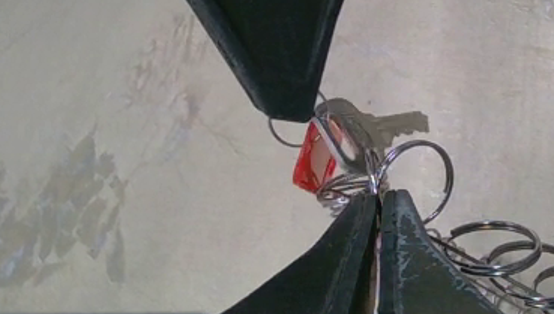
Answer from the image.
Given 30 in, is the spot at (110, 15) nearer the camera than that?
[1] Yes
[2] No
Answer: 1
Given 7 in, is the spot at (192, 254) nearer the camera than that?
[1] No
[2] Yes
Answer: 1
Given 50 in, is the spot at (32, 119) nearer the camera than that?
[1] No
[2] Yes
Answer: 2
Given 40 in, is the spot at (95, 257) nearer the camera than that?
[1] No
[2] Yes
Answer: 2
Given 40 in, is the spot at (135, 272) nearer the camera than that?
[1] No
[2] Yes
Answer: 2
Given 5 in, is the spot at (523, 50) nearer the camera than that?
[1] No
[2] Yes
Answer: 1
